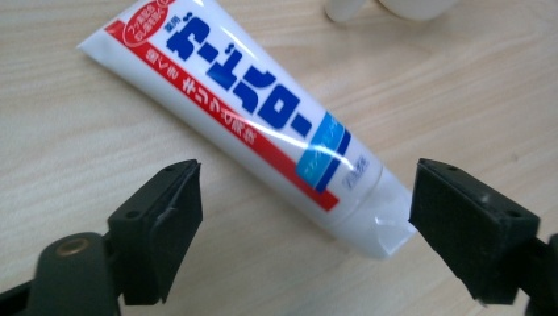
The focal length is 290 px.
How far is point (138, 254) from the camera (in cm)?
6.3
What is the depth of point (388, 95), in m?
0.173
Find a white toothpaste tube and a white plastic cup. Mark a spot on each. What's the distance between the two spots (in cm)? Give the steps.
White toothpaste tube: pixel (173, 44), depth ≈ 11.4 cm
White plastic cup: pixel (415, 13), depth ≈ 17.5 cm
Gap across the image ≈ 13.4 cm
Depth gap = 17.5 - 11.4 = 6.1 cm
Total distance = sqrt(gap across the image^2 + depth gap^2) = sqrt(13.4^2 + 6.1^2) = 14.7 cm
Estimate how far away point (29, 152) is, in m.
0.113
